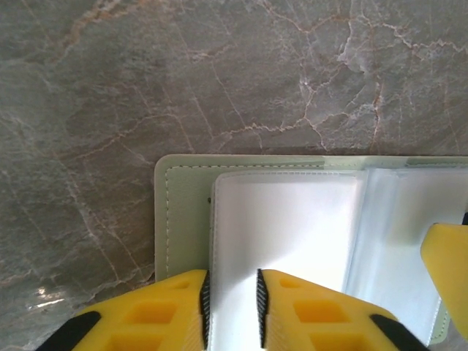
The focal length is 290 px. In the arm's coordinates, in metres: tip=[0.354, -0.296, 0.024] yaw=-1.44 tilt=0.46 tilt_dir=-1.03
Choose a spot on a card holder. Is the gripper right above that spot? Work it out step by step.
Card holder: pixel (345, 230)
Where the gripper would land: (228, 275)
Error right in the picture: about 0.049 m
Error up in the picture: about 0.007 m
Picture right, in the arm's axes = (cos(yaw), sin(yaw)) = (cos(-1.44), sin(-1.44)) = (0.130, -0.991)
Picture up, in the arm's axes = (-sin(yaw), cos(yaw)) = (0.991, 0.130)
Move = error right * picture right + error up * picture up = 0.049 * (0.130, -0.991) + 0.007 * (0.991, 0.130) = (0.013, -0.048) m
Target = tip + move = (0.354, -0.296) + (0.013, -0.048) = (0.367, -0.344) m
Distance to move = sqrt(0.013^2 + (-0.048)^2) = 0.050 m
Lined up (within 0.02 m)? 0.050 >= 0.02, so no
